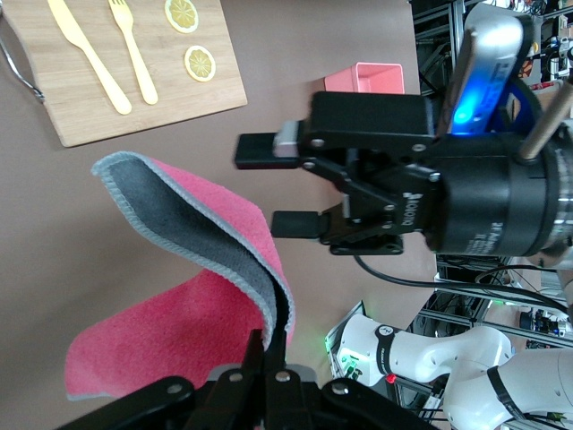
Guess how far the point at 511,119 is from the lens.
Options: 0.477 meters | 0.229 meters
0.229 meters
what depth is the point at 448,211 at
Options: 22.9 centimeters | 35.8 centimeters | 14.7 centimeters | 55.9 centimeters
22.9 centimeters
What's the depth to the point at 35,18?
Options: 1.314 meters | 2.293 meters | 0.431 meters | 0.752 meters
0.431 meters
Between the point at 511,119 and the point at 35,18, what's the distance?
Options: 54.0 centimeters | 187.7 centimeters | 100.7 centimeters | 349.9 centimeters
54.0 centimeters
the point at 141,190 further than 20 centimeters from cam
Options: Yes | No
No
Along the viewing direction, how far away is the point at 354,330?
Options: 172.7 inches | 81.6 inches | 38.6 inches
38.6 inches
